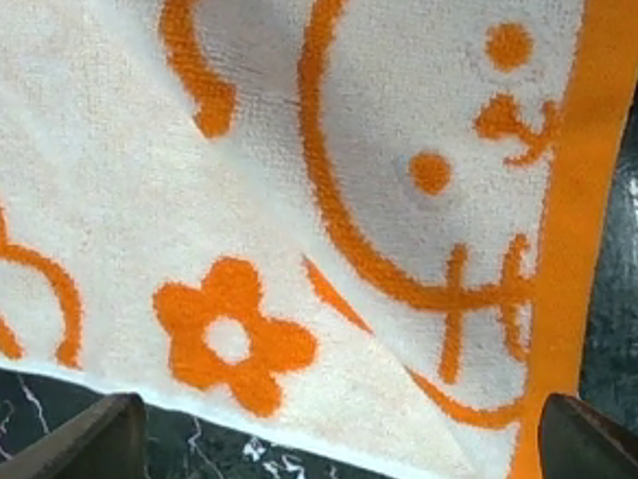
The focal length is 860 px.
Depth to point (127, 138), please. It's about 23.3 centimetres away.
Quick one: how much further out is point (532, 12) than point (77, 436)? Just about 7.2 centimetres.
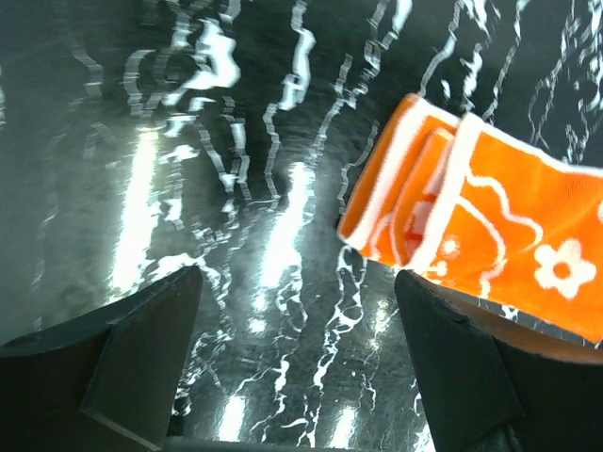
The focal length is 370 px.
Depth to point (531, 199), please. It's about 28.5 centimetres away.
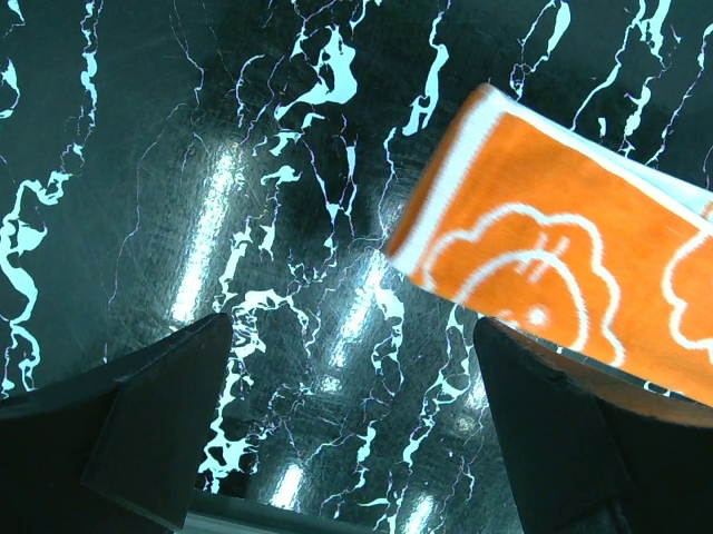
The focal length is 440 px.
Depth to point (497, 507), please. It's about 33.6 centimetres away.
